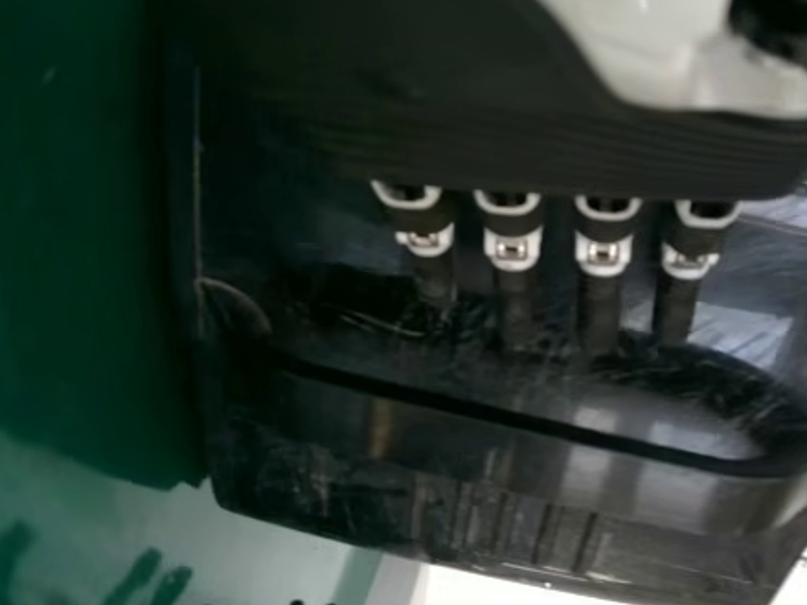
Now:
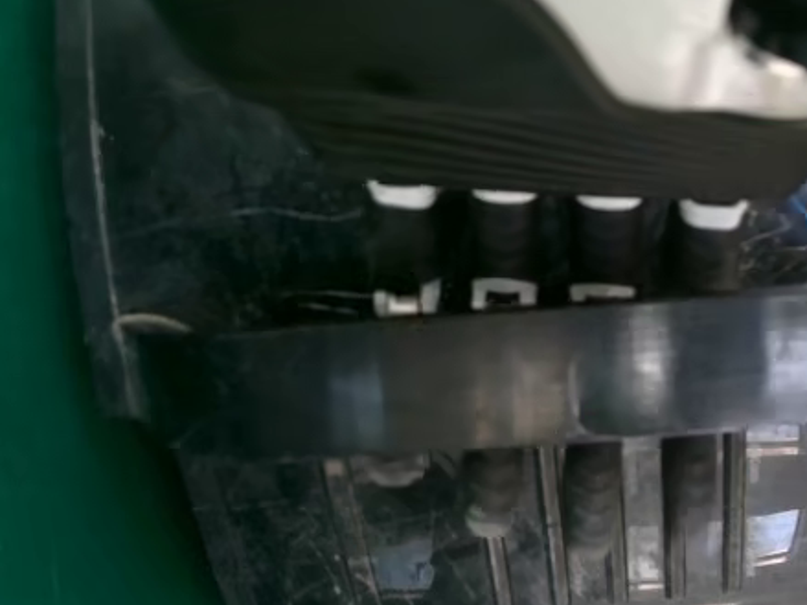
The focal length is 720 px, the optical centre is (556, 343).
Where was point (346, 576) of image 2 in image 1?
[306, 483]
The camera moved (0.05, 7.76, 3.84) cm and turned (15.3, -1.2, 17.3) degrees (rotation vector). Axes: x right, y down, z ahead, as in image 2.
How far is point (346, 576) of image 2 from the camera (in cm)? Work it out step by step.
In image 1: (306, 483)
Lens distortion: too large to triangulate
Depth by eye: about 20.1 cm
